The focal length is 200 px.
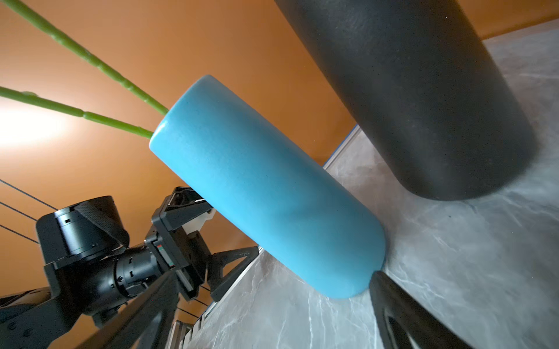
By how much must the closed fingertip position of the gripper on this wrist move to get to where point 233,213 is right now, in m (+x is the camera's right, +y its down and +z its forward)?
(-0.029, -0.023, 0.043)

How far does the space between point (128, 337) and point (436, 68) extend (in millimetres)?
188

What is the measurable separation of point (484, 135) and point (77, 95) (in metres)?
0.526

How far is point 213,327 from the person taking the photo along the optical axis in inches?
13.12

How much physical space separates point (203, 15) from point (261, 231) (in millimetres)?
371

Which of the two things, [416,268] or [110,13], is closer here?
[416,268]

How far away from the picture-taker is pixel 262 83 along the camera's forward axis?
1.271 feet

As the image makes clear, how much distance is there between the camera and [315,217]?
14.0 centimetres

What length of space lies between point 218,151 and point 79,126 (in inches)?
15.19

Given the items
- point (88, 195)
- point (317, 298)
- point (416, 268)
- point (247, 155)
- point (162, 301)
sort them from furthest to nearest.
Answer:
point (88, 195) > point (317, 298) > point (416, 268) > point (247, 155) > point (162, 301)

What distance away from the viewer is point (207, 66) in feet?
1.184

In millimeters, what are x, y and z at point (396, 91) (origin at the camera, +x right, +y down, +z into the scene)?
(82, -49, 130)

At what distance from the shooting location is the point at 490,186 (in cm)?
14.8

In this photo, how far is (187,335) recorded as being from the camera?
1.365ft

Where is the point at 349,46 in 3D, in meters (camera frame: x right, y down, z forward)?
(0.049, -0.074, 0.126)

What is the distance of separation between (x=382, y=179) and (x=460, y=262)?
0.371 ft

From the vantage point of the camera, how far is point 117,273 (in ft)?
0.726

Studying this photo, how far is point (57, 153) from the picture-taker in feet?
1.141

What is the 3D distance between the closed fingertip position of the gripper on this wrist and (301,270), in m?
0.077

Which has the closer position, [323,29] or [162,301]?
[162,301]

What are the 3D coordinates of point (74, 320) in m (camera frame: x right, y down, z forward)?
(-0.208, 0.148, 0.205)

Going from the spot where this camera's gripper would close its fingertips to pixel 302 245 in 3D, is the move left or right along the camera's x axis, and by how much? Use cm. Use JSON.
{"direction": "right", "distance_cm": 2.2}

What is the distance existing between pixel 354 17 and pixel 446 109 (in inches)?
3.19

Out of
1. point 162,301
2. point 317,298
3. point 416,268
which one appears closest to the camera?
point 162,301

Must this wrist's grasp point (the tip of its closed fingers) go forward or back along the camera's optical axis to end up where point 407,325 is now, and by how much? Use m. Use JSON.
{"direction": "back", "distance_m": 0.024}

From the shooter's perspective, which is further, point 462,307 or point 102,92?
point 102,92

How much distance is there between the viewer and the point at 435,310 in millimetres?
139
